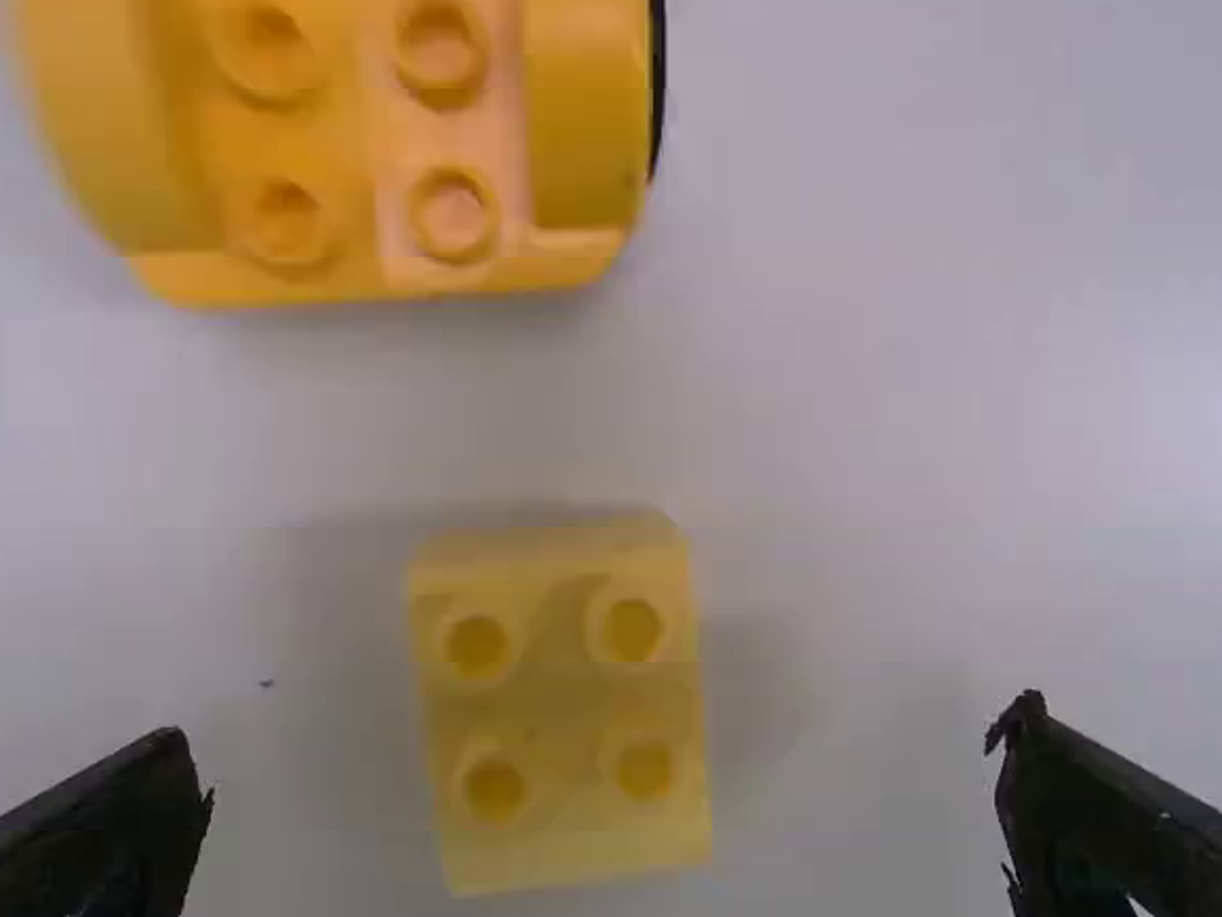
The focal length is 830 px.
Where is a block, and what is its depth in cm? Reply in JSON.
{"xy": [557, 633], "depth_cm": 8.9}
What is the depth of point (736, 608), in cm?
10.9
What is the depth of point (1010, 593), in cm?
11.2
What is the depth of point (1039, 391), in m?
0.11
